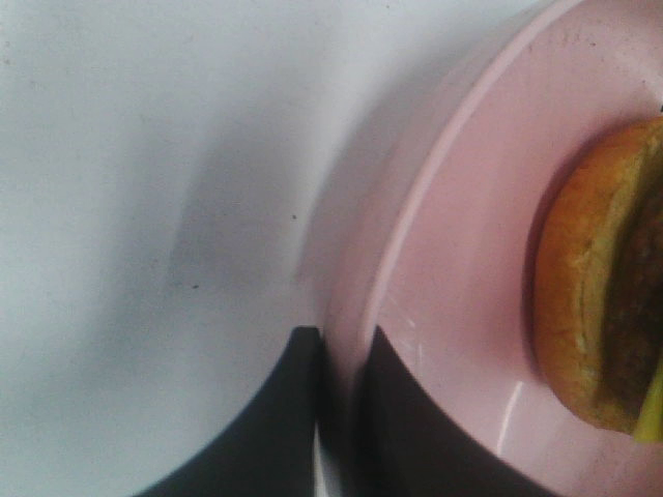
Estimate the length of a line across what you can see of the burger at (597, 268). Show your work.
Real size ≈ 8.3 cm
Opposite edges: (597, 144), (597, 427)
Apparent size = 427 - 144 = 283 px
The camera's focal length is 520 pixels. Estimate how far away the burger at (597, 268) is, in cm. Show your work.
Depth = focal length · real size / apparent size = 520 · 8.3 / 283 = 15.3 cm
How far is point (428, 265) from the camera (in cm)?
13.9
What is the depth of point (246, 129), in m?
0.143
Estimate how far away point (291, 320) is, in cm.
15.6
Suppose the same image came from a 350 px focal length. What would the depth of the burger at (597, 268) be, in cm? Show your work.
Depth = focal length · real size / apparent size = 350 · 8.3 / 283 = 10.3 cm
